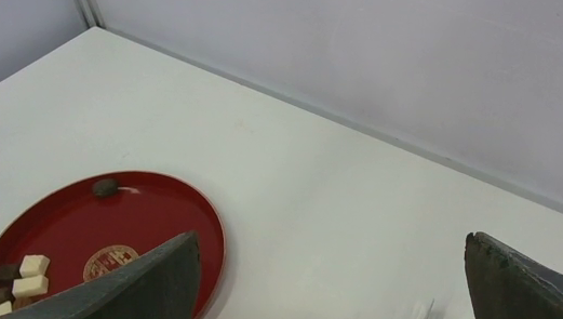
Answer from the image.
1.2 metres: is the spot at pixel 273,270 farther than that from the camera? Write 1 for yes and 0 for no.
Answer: 0
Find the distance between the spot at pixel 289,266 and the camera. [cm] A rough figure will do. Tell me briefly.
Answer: Along the camera's viewing axis, the spot at pixel 289,266 is 62 centimetres out.
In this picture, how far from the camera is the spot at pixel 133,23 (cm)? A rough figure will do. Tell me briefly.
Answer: The spot at pixel 133,23 is at a depth of 100 centimetres.
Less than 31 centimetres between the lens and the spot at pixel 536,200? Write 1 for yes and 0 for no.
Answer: 0
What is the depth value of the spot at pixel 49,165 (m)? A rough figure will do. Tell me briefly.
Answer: Along the camera's viewing axis, the spot at pixel 49,165 is 0.77 metres out.
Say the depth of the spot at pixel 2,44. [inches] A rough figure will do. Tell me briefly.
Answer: The spot at pixel 2,44 sits 37 inches from the camera.
